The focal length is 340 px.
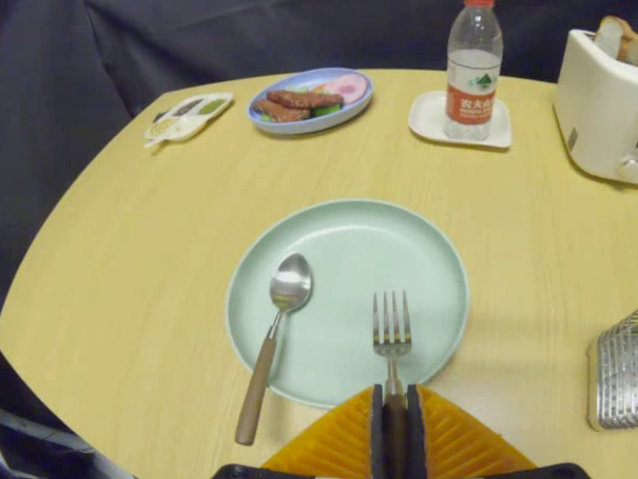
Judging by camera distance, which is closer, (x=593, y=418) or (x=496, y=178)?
(x=593, y=418)

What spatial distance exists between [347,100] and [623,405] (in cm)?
57.0

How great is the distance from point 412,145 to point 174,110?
53.2cm

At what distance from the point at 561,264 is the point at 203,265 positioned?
0.366 meters

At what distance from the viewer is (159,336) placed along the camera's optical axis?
31.2 cm

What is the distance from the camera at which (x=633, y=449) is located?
0.119 m

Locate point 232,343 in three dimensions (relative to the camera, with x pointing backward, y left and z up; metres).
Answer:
(-0.261, 0.075, -0.095)

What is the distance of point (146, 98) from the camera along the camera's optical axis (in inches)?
34.87

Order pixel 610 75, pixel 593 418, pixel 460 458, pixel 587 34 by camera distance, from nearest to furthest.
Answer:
pixel 460 458
pixel 593 418
pixel 610 75
pixel 587 34

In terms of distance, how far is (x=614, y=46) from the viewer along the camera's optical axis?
0.715 ft

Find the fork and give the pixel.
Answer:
[391, 333]

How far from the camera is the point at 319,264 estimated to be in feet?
1.049

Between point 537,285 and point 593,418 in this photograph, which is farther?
point 537,285

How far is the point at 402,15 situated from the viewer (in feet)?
1.810

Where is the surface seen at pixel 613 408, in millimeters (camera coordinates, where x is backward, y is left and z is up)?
(-134, -187, -136)

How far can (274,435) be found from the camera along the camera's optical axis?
8.83 inches

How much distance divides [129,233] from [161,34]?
0.704 meters

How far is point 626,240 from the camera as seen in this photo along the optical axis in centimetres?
24.4
